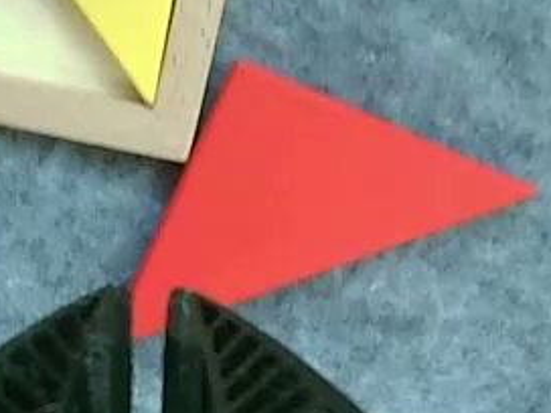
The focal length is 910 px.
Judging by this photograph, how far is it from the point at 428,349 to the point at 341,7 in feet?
0.259

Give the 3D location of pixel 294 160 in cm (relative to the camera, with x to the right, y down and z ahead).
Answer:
(0.4, -1.0, 19.2)

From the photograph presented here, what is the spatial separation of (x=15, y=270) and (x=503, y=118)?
0.112 metres

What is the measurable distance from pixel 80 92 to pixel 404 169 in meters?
0.070

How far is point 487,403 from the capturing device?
216 millimetres

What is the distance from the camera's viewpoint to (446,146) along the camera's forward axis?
201 millimetres

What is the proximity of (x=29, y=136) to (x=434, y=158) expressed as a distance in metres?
0.086

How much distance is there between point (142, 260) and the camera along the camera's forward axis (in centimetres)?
19.8

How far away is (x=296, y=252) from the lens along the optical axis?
19.6 centimetres

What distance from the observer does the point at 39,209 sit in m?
0.198

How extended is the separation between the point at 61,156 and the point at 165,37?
3.6cm

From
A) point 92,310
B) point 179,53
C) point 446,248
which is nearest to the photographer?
point 92,310

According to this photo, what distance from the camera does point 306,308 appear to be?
0.207 metres

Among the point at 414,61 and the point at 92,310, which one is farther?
the point at 414,61

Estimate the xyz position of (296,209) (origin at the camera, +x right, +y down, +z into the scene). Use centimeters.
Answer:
(0.4, 0.1, 19.4)

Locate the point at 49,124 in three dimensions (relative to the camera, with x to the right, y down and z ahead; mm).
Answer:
(-47, -17, 185)

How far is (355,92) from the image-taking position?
0.646 feet

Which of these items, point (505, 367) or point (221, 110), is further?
point (505, 367)

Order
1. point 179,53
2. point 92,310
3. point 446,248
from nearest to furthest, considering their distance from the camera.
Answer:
point 92,310
point 179,53
point 446,248

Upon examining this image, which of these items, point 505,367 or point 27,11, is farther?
point 505,367

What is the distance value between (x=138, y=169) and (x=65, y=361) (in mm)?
95

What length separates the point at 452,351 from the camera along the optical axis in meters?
0.212

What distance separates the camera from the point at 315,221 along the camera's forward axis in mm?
195
